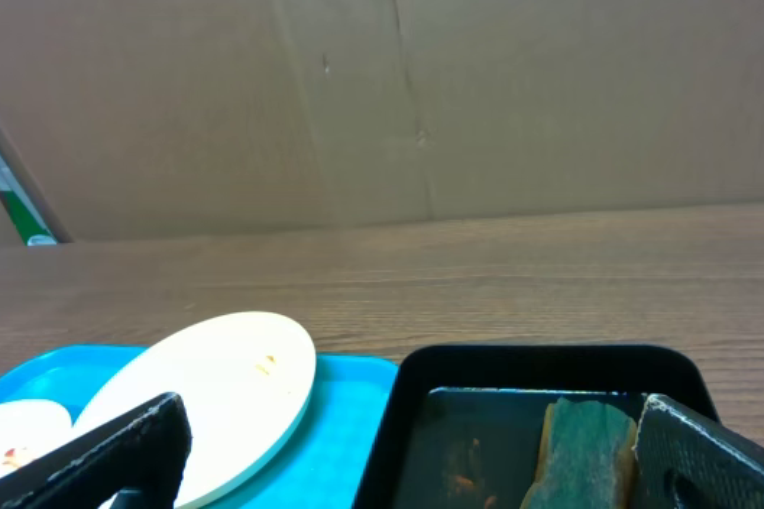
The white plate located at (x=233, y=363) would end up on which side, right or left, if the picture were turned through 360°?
Left.
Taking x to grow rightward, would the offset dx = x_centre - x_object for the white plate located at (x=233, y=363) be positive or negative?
Positive.
